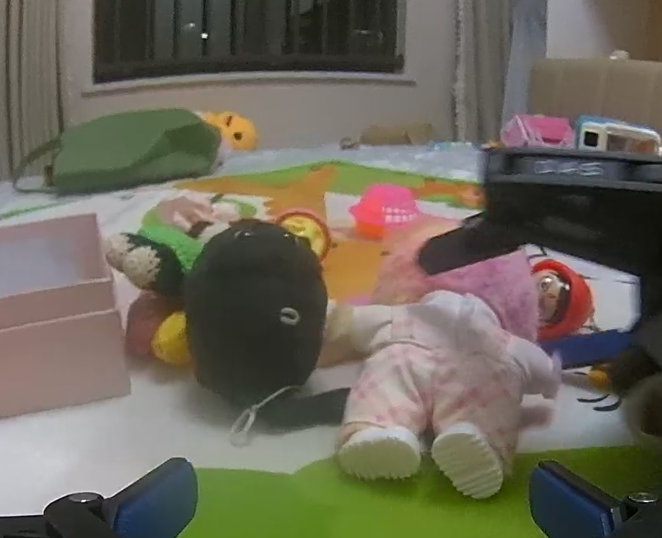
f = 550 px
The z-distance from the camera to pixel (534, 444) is 22 cm.
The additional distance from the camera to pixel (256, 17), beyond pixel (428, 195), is 143 cm.
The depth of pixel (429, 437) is 21 cm.
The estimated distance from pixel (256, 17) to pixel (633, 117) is 162 cm.
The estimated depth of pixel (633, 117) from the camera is 132 cm.
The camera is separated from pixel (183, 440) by 23 cm.
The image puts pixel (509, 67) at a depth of 236 cm.
